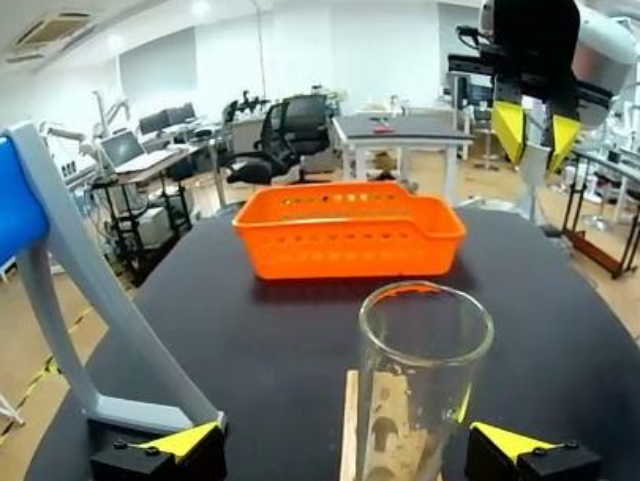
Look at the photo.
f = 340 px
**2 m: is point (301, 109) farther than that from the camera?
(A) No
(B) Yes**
B

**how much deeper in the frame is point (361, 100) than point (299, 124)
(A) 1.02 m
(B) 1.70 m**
B

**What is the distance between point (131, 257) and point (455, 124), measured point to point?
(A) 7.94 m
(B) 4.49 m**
B

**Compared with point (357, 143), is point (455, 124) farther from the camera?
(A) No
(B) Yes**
B

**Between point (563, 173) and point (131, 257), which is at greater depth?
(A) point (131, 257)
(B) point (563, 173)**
B

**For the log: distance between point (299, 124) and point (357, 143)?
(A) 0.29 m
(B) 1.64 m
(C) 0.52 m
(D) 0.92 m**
B

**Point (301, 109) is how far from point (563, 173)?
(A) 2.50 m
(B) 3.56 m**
B

